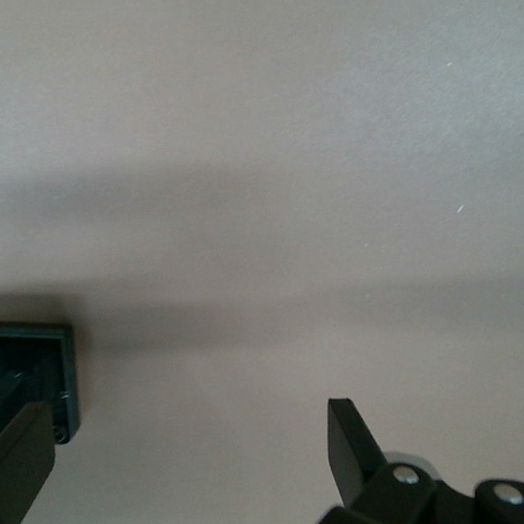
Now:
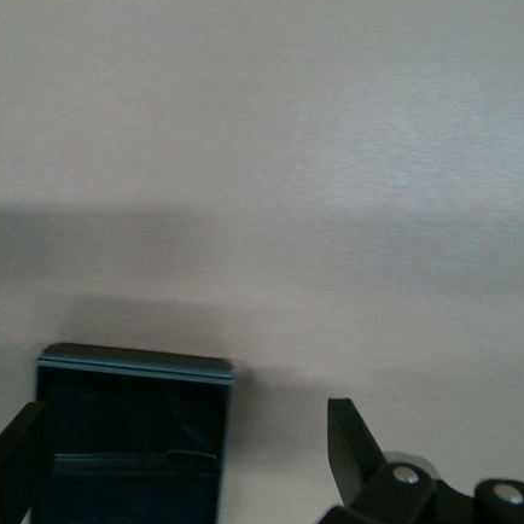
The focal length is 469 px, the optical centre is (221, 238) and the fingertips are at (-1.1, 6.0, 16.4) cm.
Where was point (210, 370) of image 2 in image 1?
[57, 330]
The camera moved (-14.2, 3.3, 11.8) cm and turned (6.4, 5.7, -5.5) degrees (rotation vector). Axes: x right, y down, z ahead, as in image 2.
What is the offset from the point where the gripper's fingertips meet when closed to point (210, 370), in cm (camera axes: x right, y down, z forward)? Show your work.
In image 1: (57, 330)
Lens distortion: small
With the camera's turn undone = (57, 330) rotated by (-6.4, -5.7, 5.5) degrees = (-14, 371)
Parallax in x = -14 - 210 = -224 px
Pixels from centre = -14 - 221 = -235 px
Depth = (focal length × move right - pixels from centre × move ahead) / parallax = (469 × (-14.2) - (-235) × 11.8) / (-224) = (-6659.8 - (-2773)) / (-224) = -3886.8 / (-224) = 17.4 cm
Right of the camera = (x - centre x) × depth / focal length = (210 - 221) × 17.4 / 469 = -0.4 cm
Down from the camera = (y - centre y) × depth / focal length = (370 - 238) × 17.4 / 469 = 4.9 cm
Offset = (right, down, depth) - fingertips = (-0.4, 4.9, 17.4) - (-1.1, 6.0, 16.4) = (0.7, -1.1, 1.0) cm
Would the fingertips close on that exact spot? maybe
